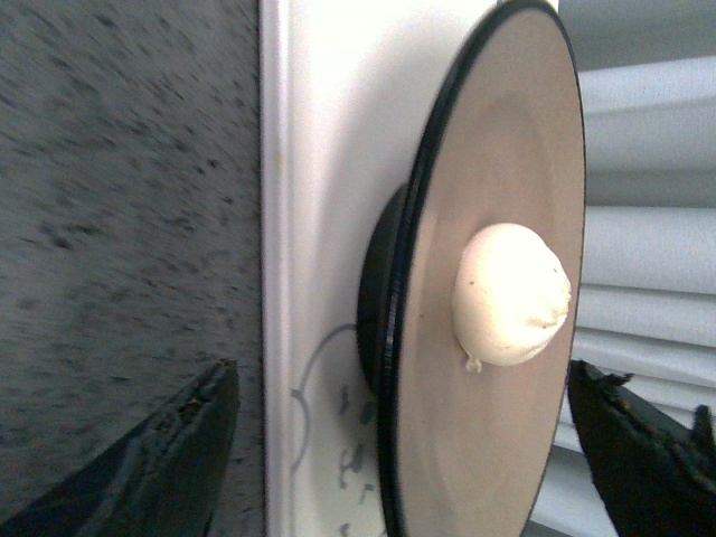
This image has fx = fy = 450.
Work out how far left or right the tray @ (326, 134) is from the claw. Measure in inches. Left: 0.7 in.
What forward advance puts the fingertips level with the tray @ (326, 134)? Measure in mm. ~55 mm.
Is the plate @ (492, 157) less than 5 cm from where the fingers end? No.
